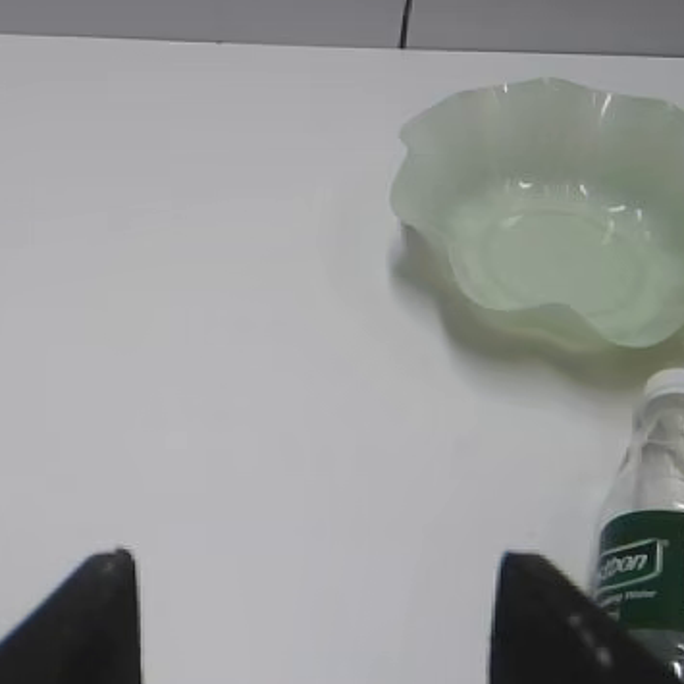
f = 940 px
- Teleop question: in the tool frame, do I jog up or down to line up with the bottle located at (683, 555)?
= down
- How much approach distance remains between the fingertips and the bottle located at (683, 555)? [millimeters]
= 191
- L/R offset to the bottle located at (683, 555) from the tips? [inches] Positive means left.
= -5.3
